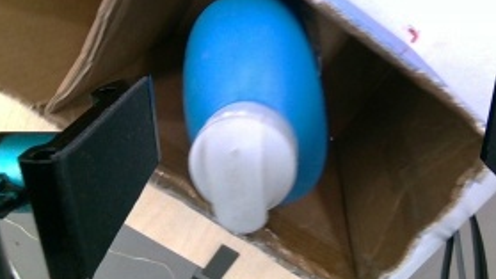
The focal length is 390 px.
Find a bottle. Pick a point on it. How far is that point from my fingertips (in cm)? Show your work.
Where the fingertips would meet: pixel (321, 107), depth ≈ 11.2 cm
Bottle: pixel (255, 86), depth ≈ 13.2 cm
Ahead = object depth − fingertip depth = 13.2 − 11.2 = 2.0 cm
Right of the fingertips ≈ -2.1 cm
Down from the fingertips ≈ -0.6 cm
Straight-line distance = √(ahead² + right² + down²) = √(2.0² + (-2.1)² + (-0.6)²) = 3.0 cm
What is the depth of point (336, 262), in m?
0.182
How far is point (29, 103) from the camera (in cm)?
14.6
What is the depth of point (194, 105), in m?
0.143
